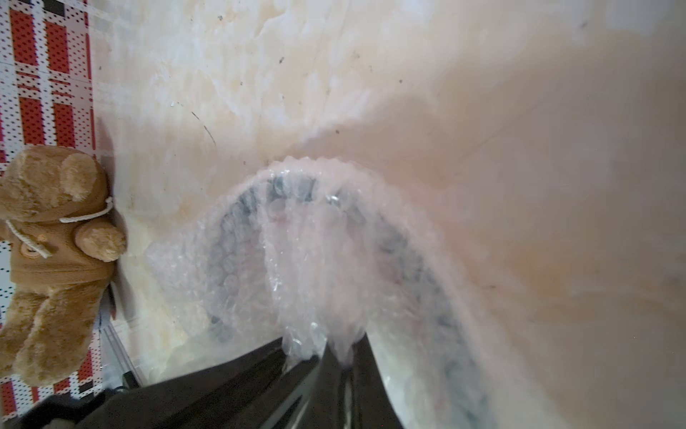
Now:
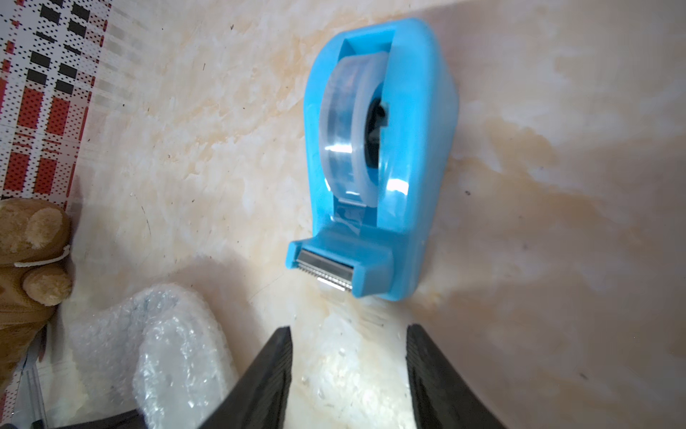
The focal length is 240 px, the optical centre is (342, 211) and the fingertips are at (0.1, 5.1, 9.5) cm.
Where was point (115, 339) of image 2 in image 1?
[209, 256]
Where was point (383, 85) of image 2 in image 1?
out of view
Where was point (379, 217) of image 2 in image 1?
out of view
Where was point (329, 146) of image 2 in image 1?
out of view
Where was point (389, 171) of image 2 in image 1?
out of view
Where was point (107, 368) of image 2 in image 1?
[206, 293]
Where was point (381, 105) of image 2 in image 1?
out of view
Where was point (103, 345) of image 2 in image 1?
[195, 265]
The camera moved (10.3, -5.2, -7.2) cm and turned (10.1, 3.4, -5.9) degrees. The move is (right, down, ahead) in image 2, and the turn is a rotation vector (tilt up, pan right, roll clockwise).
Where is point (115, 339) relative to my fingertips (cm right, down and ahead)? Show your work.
Match in image 1: (209, 256)
Lens distortion: small
Corrected for the turn = (209, 256) rotated by (-10.1, -3.4, 5.9) degrees = (176, 288)
Shift in x = 176 - 115 = 61 px
Pixels from centre = 176 - 342 = -166 px
Depth = (focal length * move right - pixels from centre * move ahead) / shift = (240 * 10.3 - (-166) * (-7.2)) / 61 = (2472 - 1195.2) / 61 = 1276.8 / 61 = 20.9 cm
Right of the camera: about -19.8 cm
Down from the camera: about 10.3 cm
From the fingertips = (right, down, depth) - fingertips = (-19.8, 10.3, 20.9) - (0.1, 5.1, 9.5) = (-19.9, 5.2, 11.4) cm
Between the fingers? no
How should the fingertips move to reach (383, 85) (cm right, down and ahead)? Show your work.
Match in image 1: out of view, so can't triangulate
Estimated depth: about 8.5 cm
Right of the camera: about 1.4 cm
Down from the camera: about -4.1 cm
From the fingertips = (right, down, depth) - fingertips = (1.4, -4.1, 8.5) - (0.1, 5.1, 9.5) = (1.3, -9.2, -1.0) cm
Between the fingers? no
